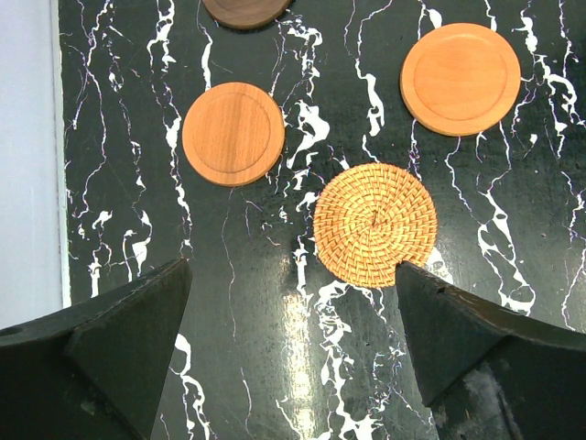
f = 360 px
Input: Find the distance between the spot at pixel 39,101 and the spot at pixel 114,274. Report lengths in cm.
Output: 18.4cm.
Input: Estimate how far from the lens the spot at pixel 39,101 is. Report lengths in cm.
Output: 33.9cm.
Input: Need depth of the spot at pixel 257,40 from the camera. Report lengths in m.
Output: 0.312m.
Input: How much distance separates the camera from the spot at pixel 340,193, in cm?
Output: 28.9cm.
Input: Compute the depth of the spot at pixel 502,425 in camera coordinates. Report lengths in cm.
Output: 7.3cm.
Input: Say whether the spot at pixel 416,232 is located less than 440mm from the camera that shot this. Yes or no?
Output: Yes.
